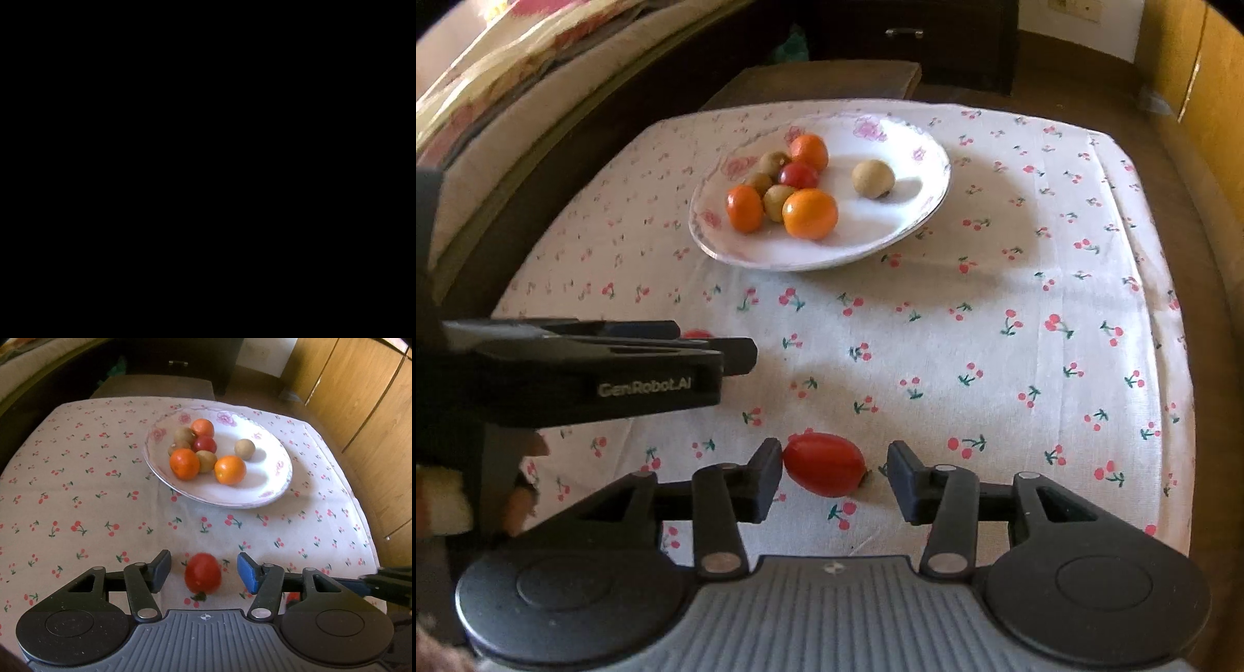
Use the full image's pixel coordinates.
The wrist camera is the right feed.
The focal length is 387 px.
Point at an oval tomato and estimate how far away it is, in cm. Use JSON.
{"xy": [824, 463], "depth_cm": 13.3}
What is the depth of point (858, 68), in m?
0.410
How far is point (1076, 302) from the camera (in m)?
0.199
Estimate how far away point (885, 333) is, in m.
0.215
